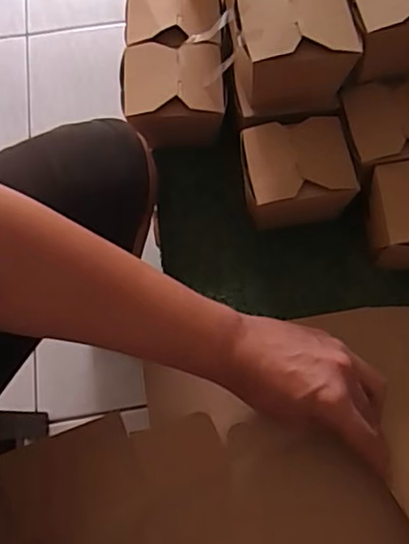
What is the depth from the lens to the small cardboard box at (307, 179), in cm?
56.9
